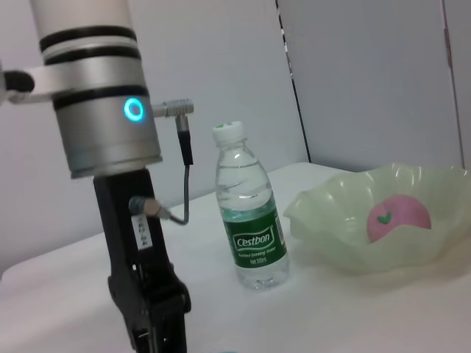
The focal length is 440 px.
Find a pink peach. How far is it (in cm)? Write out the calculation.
Position in the image: (399, 218)
Edge pixels: (367, 222), (426, 208)
Apparent span = √((426 − 367)² + (222 − 208)²) = 61 px
Real span ≈ 6.3 cm
Depth = focal length × real span ÷ apparent span = 440 × 6.3 ÷ 61 = 45.4 cm
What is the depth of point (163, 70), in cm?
82.0
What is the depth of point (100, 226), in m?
0.832
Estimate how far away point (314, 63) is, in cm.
82.9
